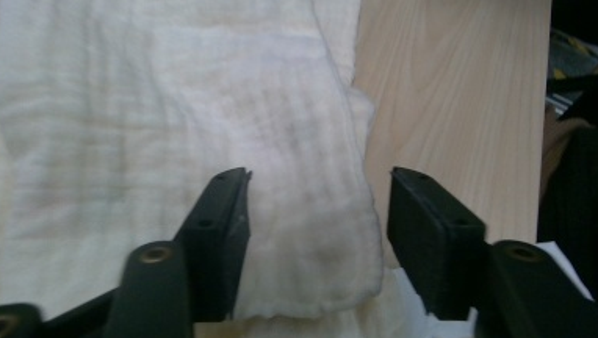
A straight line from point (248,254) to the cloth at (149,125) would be 7 centimetres long.
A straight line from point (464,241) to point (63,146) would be 12 centimetres long.
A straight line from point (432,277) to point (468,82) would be 15 centimetres long.
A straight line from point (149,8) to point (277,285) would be 14 centimetres long.
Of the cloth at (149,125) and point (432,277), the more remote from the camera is the cloth at (149,125).
